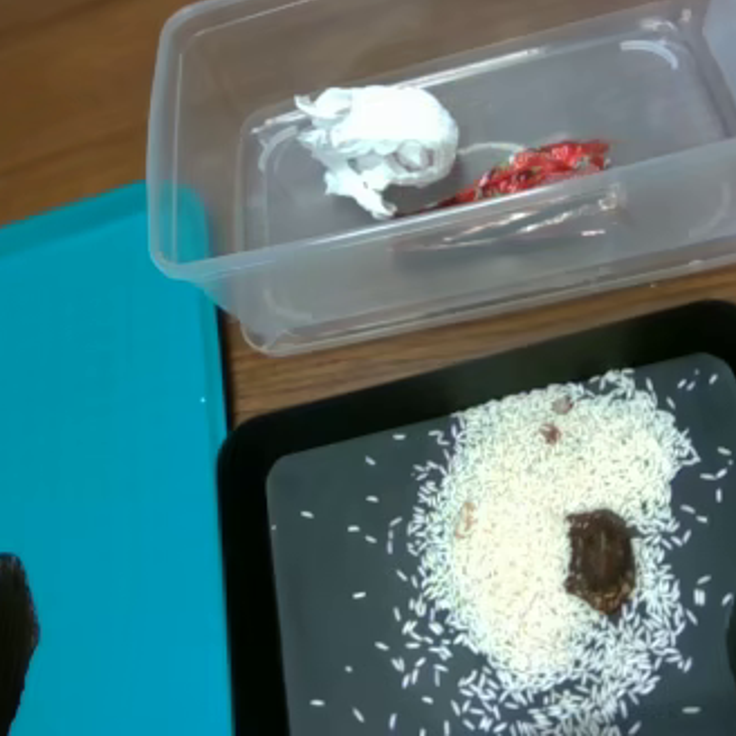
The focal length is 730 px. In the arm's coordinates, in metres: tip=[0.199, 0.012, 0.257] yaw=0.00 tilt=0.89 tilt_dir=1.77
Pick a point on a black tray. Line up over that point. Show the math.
Black tray: pixel (710, 328)
Spot straight below the gripper: (512, 648)
Offset right in the image ≈ 0.106 m
Offset up in the image ≈ 0.143 m
Image right, in the arm's axes = (cos(yaw), sin(yaw)) = (cos(0.00), sin(0.00)) = (1.000, 0.000)
Image up, in the arm's axes = (-sin(yaw), cos(yaw)) = (0.000, 1.000)
Move = offset right × image right + offset up × image up = 0.106 × (1.000, 0.000) + 0.143 × (0.000, 1.000) = (0.106, 0.143) m
New position = tip + move = (0.199, 0.012) + (0.106, 0.143) = (0.305, 0.155) m
Distance to move = √(0.106² + 0.143²) = 0.178 m
Lined up before the move (within 0.02 m)? 0.178 ≥ 0.02, so no
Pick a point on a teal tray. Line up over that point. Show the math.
Teal tray: pixel (12, 414)
Spot straight below the gripper: (512, 648)
Offset right in the image ≈ -0.305 m
Offset up in the image ≈ 0.134 m
Image right, in the arm's axes = (cos(yaw), sin(yaw)) = (cos(0.00), sin(0.00)) = (1.000, 0.000)
Image up, in the arm's axes = (-sin(yaw), cos(yaw)) = (0.000, 1.000)
Move = offset right × image right + offset up × image up = -0.305 × (1.000, 0.000) + 0.134 × (0.000, 1.000) = (-0.305, 0.134) m
New position = tip + move = (0.199, 0.012) + (-0.305, 0.134) = (-0.106, 0.146) m
Distance to move = √((-0.305)² + 0.134²) = 0.333 m
Lined up before the move (within 0.02 m)? 0.333 ≥ 0.02, so no
